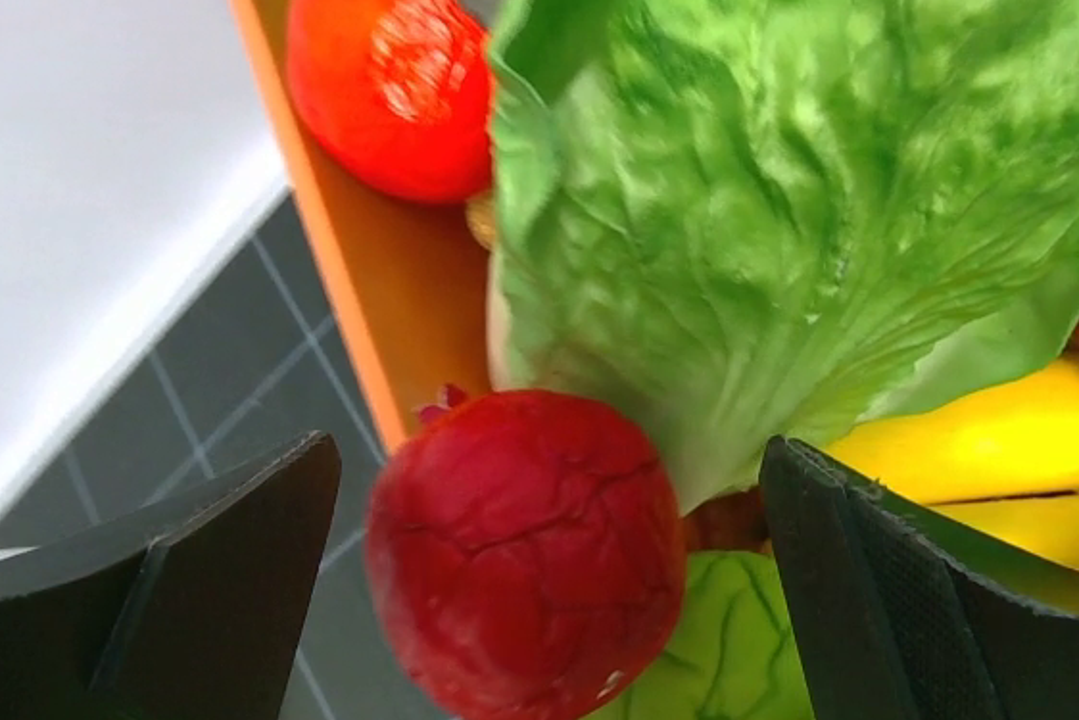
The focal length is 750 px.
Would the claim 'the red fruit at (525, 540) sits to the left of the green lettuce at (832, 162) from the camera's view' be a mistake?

no

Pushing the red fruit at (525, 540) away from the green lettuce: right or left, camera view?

left

